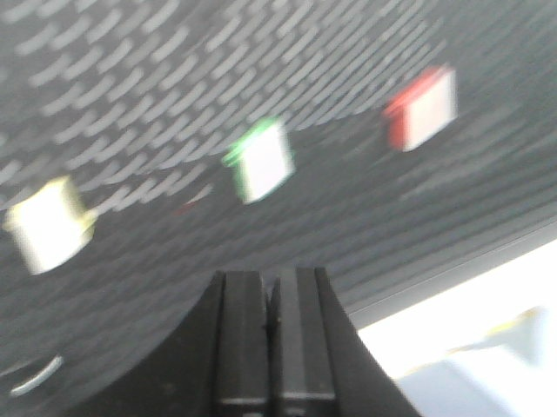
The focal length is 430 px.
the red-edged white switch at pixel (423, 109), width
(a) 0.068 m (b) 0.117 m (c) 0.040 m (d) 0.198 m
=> (a) 0.068 m
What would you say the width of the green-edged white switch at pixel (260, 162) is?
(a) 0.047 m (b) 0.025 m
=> (a) 0.047 m
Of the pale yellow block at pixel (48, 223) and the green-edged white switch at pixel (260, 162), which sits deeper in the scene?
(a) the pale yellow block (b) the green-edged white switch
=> (b) the green-edged white switch
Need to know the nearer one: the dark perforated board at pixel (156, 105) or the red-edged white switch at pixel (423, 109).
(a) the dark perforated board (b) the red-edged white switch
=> (a) the dark perforated board
